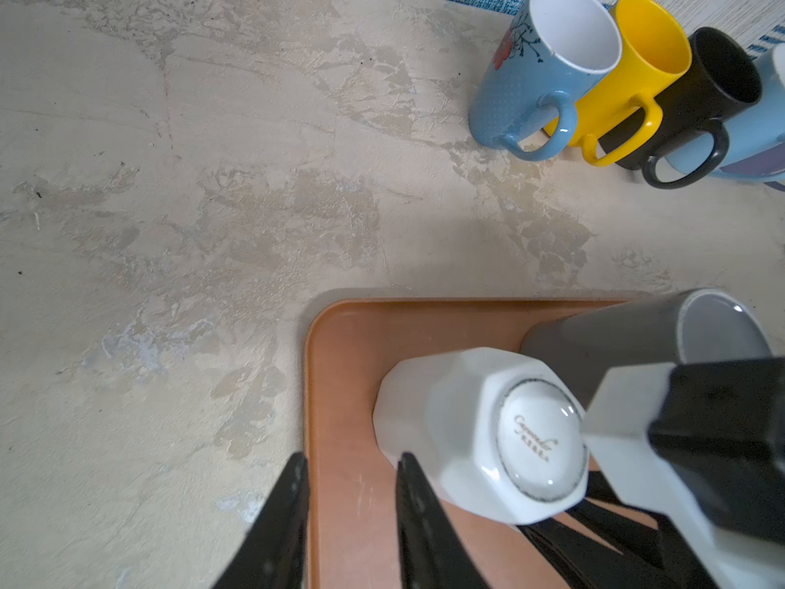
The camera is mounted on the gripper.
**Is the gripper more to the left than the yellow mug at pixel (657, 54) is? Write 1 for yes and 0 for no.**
1

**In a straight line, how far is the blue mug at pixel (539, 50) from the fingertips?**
28.3 cm.

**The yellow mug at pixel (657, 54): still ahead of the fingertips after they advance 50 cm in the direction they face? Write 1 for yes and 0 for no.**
0

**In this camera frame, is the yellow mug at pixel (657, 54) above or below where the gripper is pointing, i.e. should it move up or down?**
Up.

